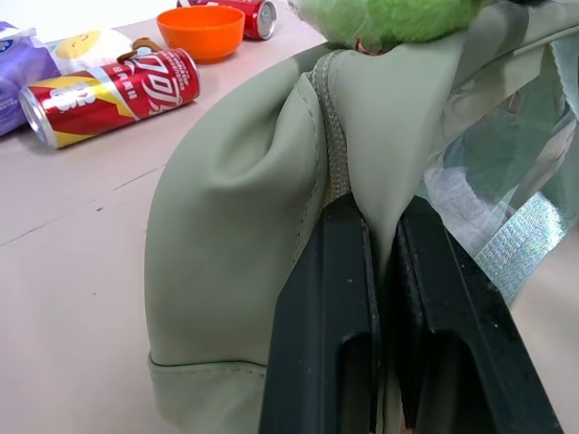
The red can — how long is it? About 14.6 centimetres.
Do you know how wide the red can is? About 5.5 centimetres.
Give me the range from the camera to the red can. About 34.3 centimetres.
